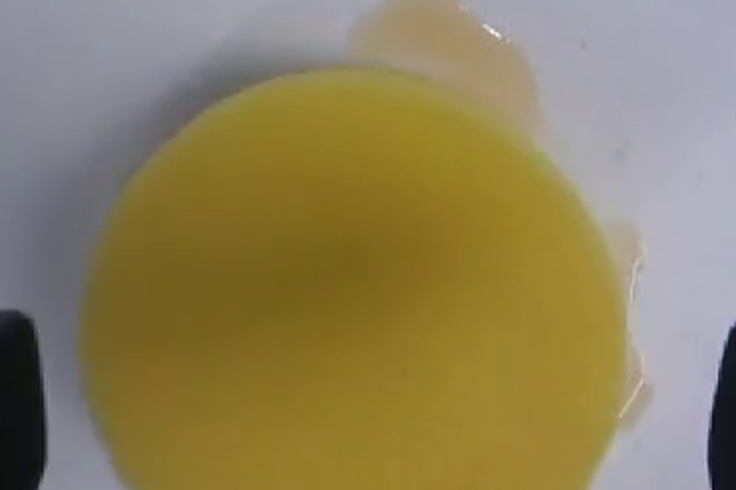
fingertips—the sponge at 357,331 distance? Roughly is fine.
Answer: 0.05 m
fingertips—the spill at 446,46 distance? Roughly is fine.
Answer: 0.10 m
